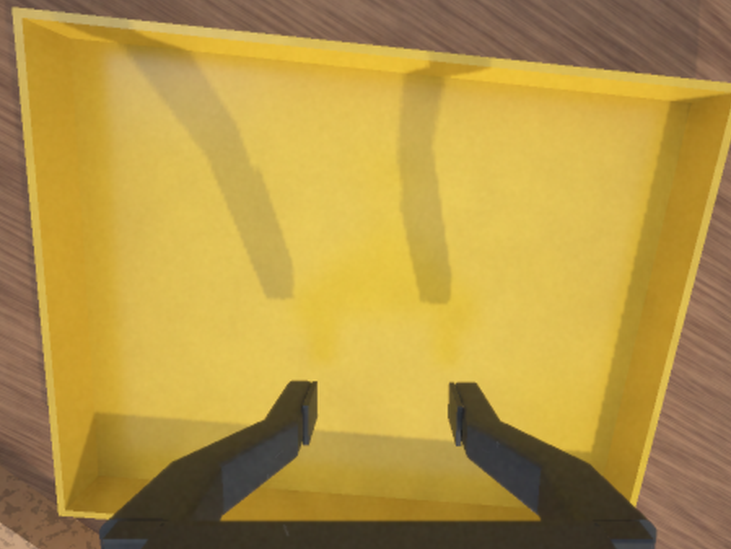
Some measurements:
Q1. How far from the camera would you say the tray at [354, 256] is? Answer in mm. A rough figure will do. Spell it out.
A1. one hundred seventy-eight millimetres

Q2. Camera-to-pixel [168, 188] range? Answer in mm. A rough figure will do. Spell it out.
A2. one hundred seventy-five millimetres

Q3. Length of the straight line joining pixel [401, 152] and the tray at [354, 256]? Answer in mm. A rough figure will do. Spell it out.
A3. forty-eight millimetres

